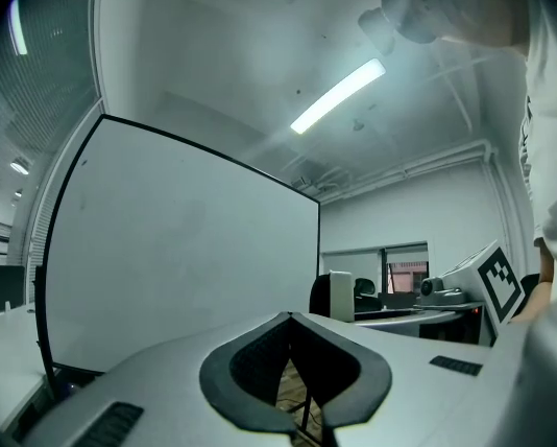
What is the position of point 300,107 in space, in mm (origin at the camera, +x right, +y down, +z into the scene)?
(334, -1878, 2219)

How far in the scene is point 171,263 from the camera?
46.4 cm

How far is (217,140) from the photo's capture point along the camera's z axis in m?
2.397

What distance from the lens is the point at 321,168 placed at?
325.1 centimetres

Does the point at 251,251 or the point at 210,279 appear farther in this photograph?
the point at 251,251

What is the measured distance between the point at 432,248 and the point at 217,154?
8.859ft

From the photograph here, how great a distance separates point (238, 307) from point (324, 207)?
10.639ft

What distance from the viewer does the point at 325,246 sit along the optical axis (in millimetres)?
3219

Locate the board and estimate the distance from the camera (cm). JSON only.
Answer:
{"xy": [185, 249], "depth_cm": 50.2}

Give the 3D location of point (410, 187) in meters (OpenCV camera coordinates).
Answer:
(2.134, -0.625, 2.068)

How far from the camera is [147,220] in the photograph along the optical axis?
0.443 m

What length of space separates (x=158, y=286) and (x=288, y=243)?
58.4 centimetres

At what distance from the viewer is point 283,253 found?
2.484 feet

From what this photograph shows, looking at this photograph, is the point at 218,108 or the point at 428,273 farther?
the point at 218,108

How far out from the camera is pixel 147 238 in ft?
1.421

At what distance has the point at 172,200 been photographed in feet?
1.666

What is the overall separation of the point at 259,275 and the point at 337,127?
2708 millimetres

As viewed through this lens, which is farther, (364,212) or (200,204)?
(364,212)
